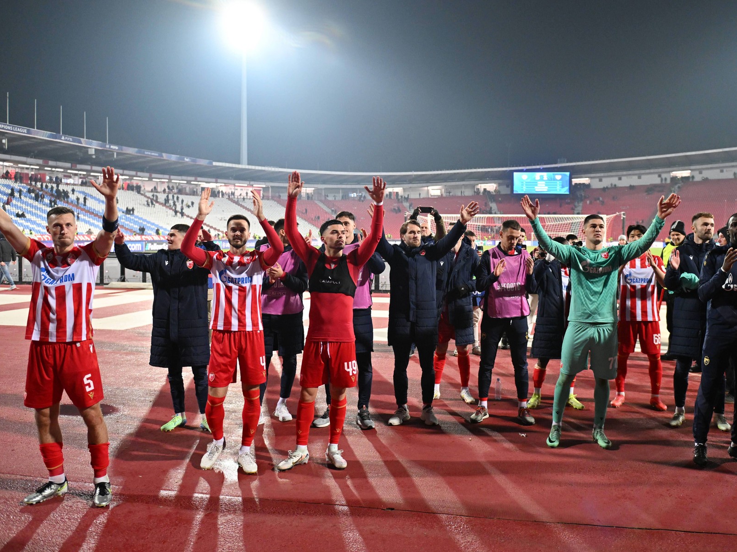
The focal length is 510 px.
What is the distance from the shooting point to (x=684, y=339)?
5562mm

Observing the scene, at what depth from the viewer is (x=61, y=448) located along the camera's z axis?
370cm

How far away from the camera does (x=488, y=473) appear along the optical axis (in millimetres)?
4105

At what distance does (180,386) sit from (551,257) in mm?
4596

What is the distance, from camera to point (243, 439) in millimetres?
4239

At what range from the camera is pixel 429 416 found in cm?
532

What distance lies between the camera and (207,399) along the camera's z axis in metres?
4.84

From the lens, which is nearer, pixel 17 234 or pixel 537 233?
pixel 17 234

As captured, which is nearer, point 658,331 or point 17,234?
point 17,234

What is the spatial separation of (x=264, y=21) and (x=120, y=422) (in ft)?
186

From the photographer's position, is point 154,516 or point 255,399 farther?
point 255,399

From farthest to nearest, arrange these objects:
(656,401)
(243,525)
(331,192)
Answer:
(331,192)
(656,401)
(243,525)

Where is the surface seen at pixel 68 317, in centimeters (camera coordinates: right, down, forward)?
(-213, 29, 361)

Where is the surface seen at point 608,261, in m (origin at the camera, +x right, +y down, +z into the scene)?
(2.24, -0.13, 4.81)

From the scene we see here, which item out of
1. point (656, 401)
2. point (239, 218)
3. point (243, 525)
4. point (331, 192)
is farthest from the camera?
point (331, 192)

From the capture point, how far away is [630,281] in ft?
20.2

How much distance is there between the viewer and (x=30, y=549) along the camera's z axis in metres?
2.93

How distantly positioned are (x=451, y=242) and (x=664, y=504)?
9.15ft

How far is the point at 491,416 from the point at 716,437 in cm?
213

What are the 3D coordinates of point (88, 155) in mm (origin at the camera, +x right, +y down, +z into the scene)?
(-24869, -10727, 44951)

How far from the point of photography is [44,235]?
2752cm

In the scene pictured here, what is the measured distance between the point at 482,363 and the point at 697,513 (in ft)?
8.05

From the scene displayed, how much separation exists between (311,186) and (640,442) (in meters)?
62.8
